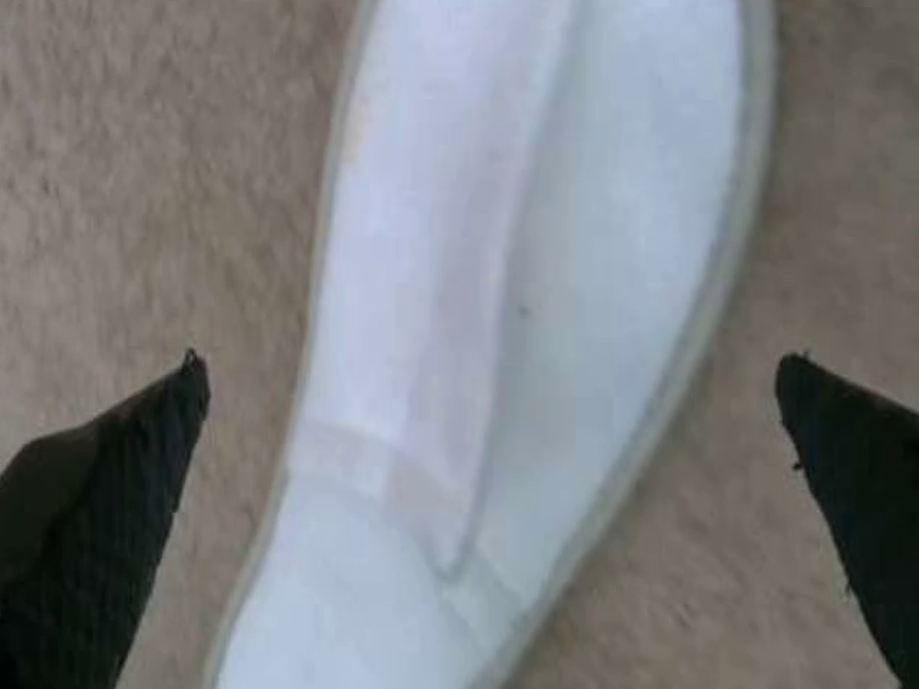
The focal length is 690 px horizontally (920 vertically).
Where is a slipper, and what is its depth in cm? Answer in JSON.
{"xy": [554, 115], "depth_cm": 16.5}
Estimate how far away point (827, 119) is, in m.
0.145
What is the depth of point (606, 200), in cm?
16.4
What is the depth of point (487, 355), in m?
0.182
